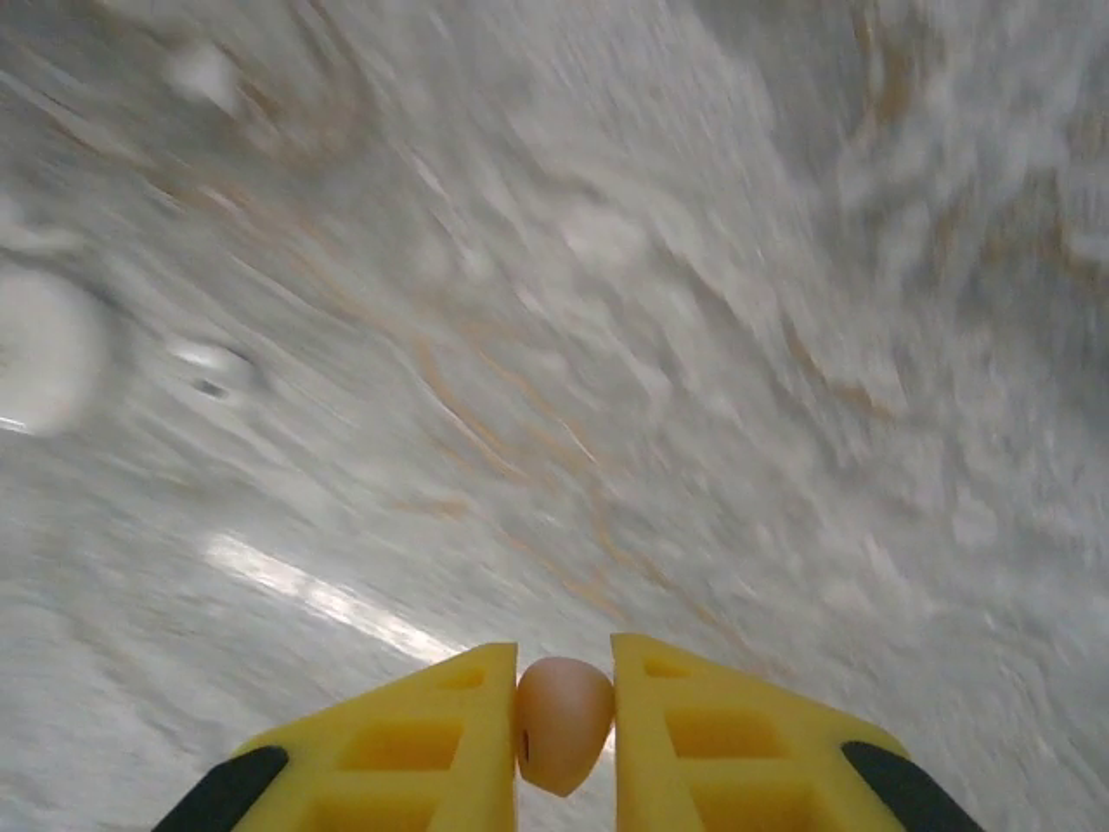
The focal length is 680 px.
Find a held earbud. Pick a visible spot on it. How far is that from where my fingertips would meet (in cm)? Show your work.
Where the fingertips would meet: at (564, 673), depth ≈ 9.3 cm
Held earbud: at (564, 725), depth ≈ 8.8 cm
Forward = object depth − fingertip depth = 8.8 − 9.3 = -0.5 cm
Right of the fingertips ≈ 0.0 cm
Down from the fingertips ≈ 0.5 cm
Total distance = √(forward² + right² + down²) = √((-0.5)² + 0.0² + 0.5²) = 0.7 cm
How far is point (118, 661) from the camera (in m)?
0.22
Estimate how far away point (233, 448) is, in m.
0.21
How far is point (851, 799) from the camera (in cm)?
5.5
